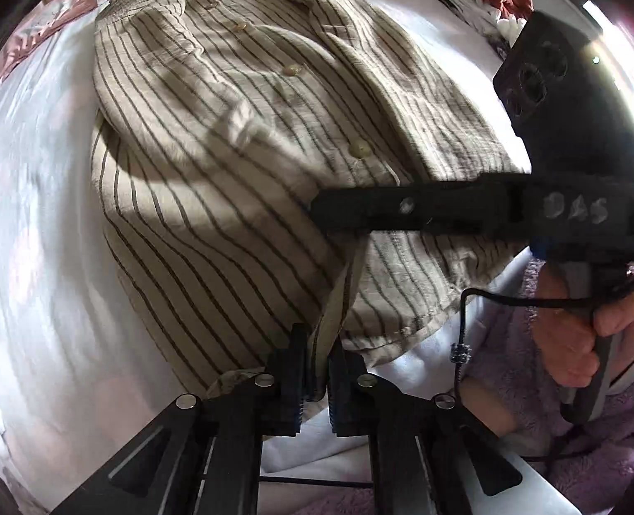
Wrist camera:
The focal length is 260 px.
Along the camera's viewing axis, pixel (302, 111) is 0.12 m out.
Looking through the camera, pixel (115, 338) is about 0.11 m away.
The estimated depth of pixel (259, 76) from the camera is 0.11 m.
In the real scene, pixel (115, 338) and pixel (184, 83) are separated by 0.15 m, point to point.
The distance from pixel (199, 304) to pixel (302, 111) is 0.11 m.
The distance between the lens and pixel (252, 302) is 0.12 m.
